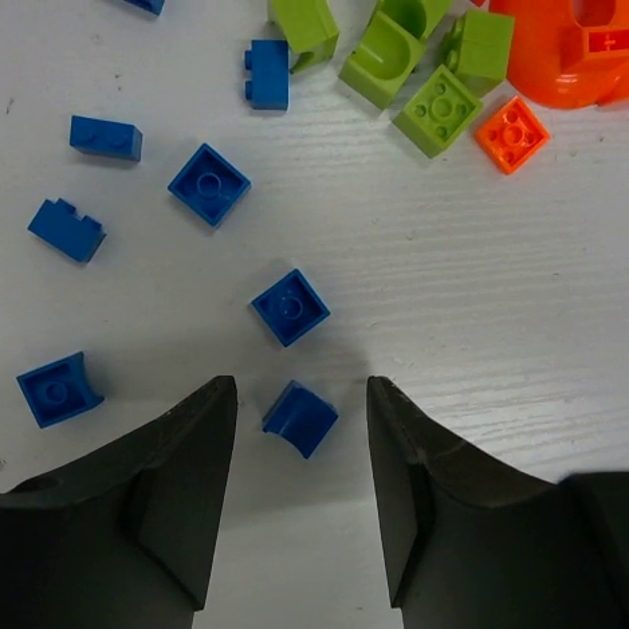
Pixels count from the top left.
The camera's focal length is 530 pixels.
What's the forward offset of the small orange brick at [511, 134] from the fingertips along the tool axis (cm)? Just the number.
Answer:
5.7
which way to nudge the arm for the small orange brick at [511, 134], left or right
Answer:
right
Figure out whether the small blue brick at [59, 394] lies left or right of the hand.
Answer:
left
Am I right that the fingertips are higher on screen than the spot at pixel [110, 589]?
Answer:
yes
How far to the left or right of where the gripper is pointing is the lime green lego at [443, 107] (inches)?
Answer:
right 1.4
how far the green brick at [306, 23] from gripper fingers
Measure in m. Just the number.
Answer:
0.094
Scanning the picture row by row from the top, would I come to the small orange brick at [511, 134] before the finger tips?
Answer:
yes
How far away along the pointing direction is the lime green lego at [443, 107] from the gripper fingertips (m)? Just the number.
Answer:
0.052
